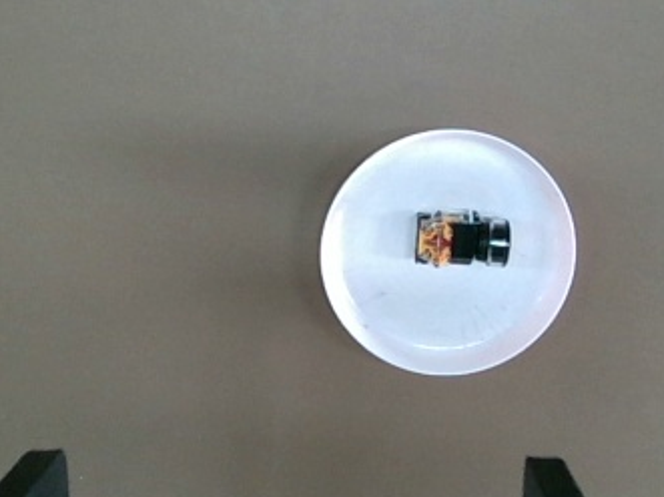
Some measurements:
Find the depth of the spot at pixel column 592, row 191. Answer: ~566 millimeters
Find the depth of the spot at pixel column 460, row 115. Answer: ~555 millimeters
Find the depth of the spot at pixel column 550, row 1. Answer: ~531 millimeters
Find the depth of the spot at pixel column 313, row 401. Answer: ~616 millimeters
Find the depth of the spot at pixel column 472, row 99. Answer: ~551 millimeters
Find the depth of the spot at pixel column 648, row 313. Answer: ~590 millimeters
